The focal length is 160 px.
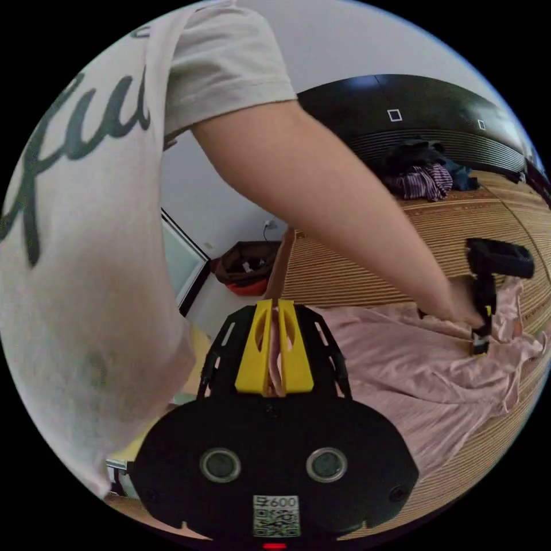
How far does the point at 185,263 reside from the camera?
1.62 metres

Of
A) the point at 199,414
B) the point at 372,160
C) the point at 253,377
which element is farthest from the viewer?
the point at 372,160

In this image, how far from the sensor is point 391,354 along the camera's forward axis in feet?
0.65

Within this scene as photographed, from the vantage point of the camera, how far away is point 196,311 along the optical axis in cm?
152.9

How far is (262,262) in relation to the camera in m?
1.27

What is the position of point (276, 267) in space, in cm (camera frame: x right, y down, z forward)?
(1.3, -4.4, 46.1)

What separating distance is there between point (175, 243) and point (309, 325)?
1.83 meters

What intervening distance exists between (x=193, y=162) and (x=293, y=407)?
4.204 feet

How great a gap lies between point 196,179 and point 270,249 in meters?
0.78

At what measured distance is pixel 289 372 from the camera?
64 millimetres

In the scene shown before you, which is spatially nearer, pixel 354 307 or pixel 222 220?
pixel 354 307

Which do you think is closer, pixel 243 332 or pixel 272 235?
pixel 243 332

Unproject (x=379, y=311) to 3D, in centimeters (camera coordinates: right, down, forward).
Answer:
(19.2, 5.2, 25.0)

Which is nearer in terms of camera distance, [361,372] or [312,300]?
[361,372]

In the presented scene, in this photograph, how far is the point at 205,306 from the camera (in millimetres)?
1487

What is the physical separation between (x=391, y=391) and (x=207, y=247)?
1.73 m

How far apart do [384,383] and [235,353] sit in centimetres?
24.4

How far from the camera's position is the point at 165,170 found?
898 mm

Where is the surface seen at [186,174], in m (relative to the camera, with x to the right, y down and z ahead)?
(-0.619, -0.783, 0.920)

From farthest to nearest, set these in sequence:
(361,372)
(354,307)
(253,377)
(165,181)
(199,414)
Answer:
1. (165,181)
2. (354,307)
3. (361,372)
4. (253,377)
5. (199,414)

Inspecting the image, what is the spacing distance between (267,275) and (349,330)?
2.755ft

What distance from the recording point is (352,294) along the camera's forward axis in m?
0.30

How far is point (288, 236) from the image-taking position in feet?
1.71
